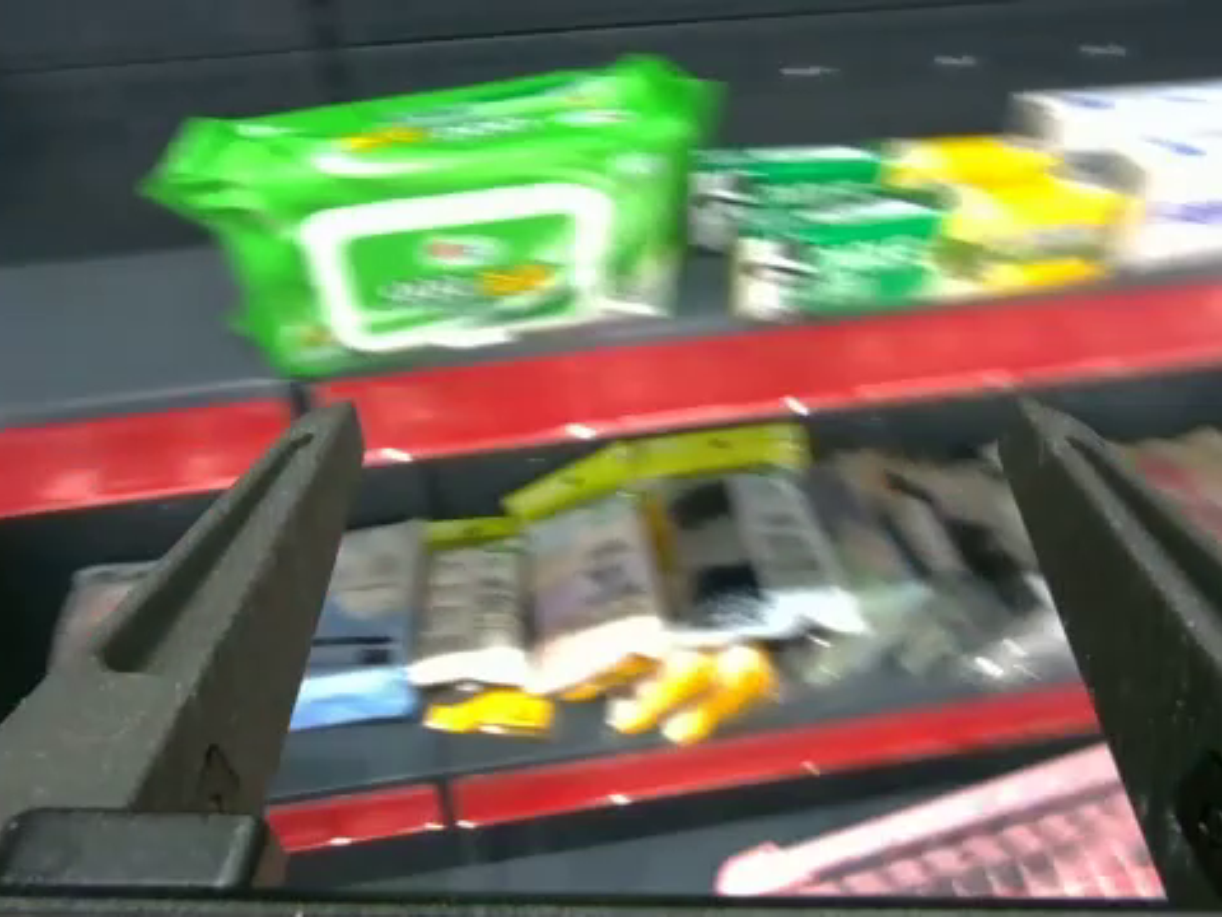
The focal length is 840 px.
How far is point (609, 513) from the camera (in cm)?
87.8
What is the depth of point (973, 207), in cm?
39.9
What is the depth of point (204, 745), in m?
0.08
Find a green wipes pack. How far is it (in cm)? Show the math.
Pixel: (454, 217)
Edges: (423, 95), (459, 345)
Size in the image = √((459 - 423)² + (345 - 95)²) = 253 px
Physical size ≈ 10.9 cm
Distance from the camera = focal length · physical size / size in the image = 840 · 10.9 / 253 = 36.2 cm
